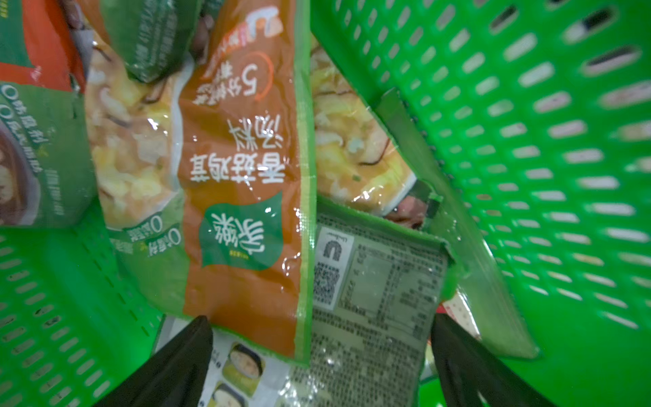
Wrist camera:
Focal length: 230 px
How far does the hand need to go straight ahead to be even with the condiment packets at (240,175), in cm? Roughly 1.3 cm
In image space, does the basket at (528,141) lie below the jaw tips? No
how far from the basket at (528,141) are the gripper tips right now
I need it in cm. Roughly 9.3 cm
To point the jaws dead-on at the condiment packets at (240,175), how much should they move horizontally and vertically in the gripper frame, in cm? Left: 2.9 cm, up: 5.8 cm
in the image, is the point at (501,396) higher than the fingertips No
